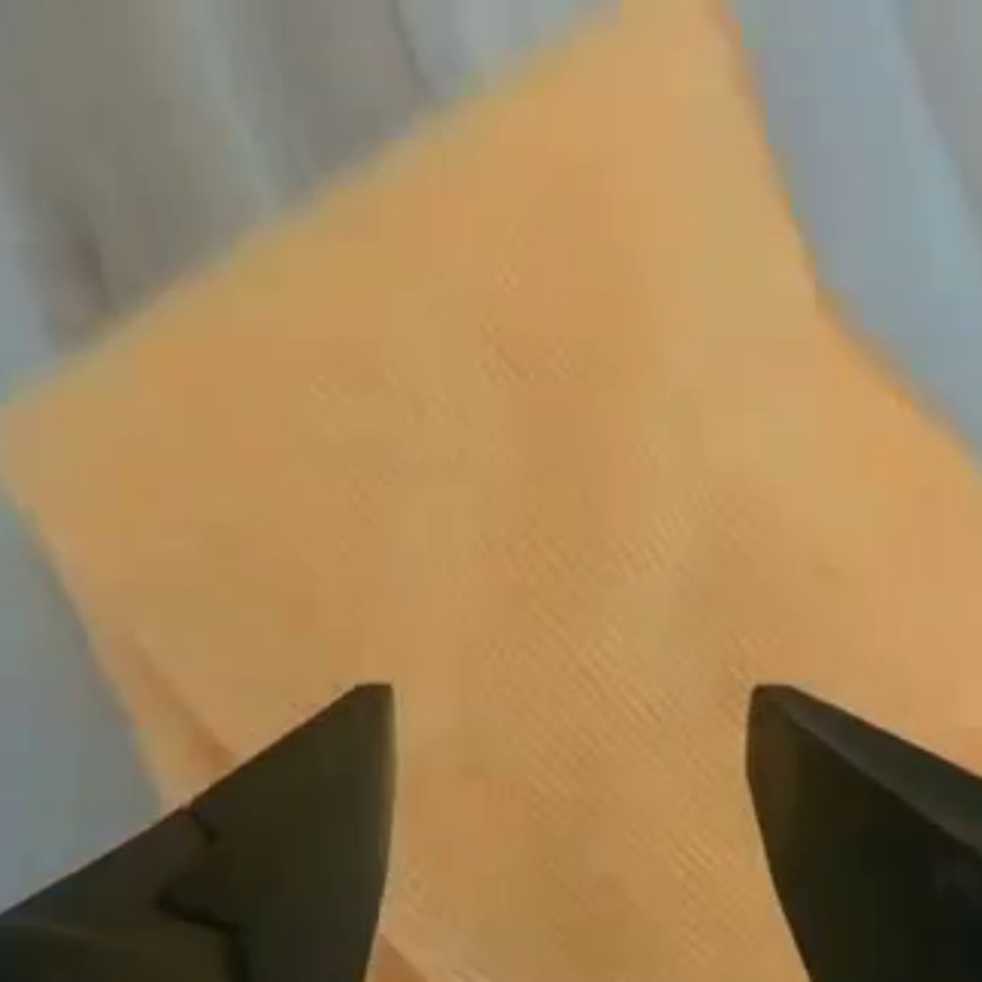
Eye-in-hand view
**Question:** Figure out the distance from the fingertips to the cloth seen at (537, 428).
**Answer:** Distance from the fingertips to the cloth seen at (537, 428): 2.9 in.

